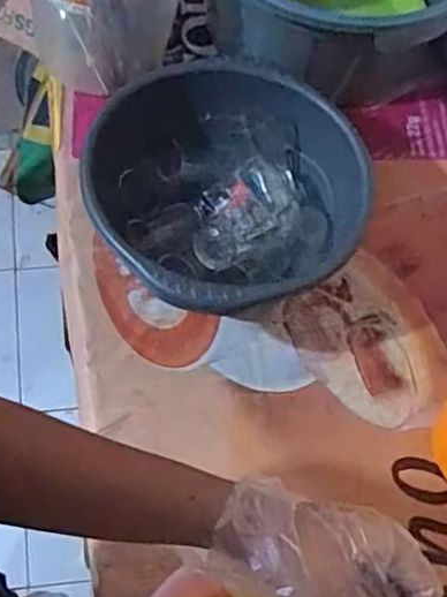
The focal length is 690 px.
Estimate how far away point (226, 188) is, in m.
0.823
